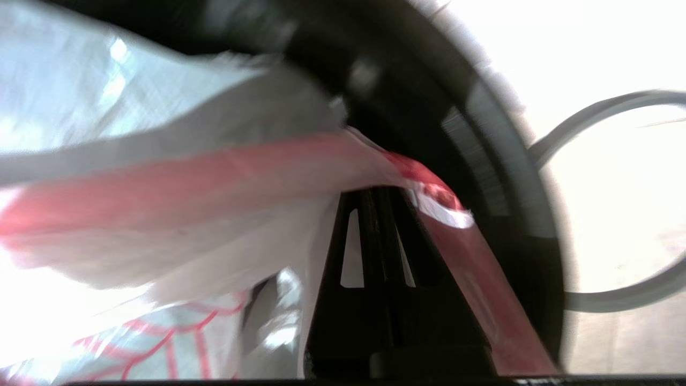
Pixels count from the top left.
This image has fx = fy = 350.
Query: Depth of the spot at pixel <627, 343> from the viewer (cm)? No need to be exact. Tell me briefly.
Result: Roughly 45 cm.
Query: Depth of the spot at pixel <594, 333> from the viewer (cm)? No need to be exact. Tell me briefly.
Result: Roughly 45 cm.
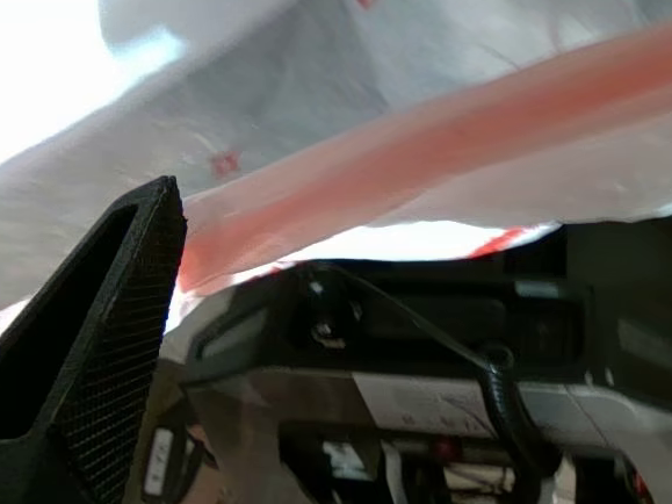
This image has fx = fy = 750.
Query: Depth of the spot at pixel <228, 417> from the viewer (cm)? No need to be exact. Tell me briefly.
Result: Roughly 63 cm.
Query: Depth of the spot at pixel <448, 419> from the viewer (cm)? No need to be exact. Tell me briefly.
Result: Roughly 52 cm.
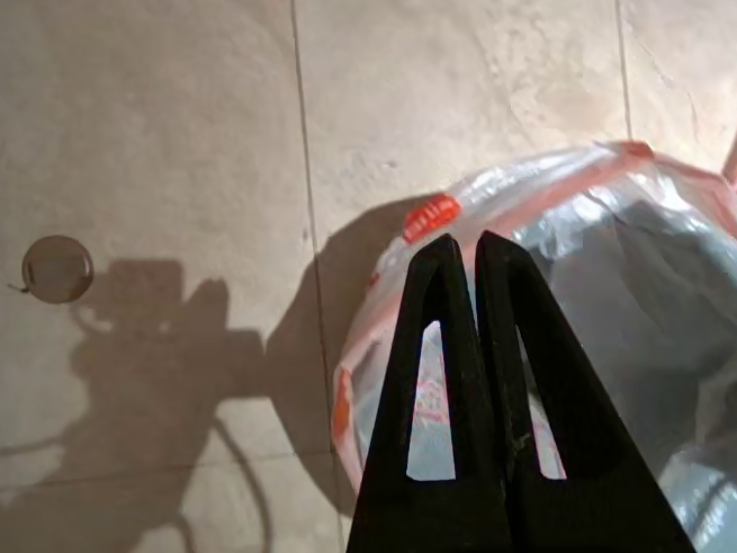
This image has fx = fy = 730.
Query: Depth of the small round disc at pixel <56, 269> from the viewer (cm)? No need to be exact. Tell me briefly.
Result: Roughly 61 cm.
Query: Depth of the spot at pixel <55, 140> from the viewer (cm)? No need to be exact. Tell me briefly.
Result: Roughly 60 cm.
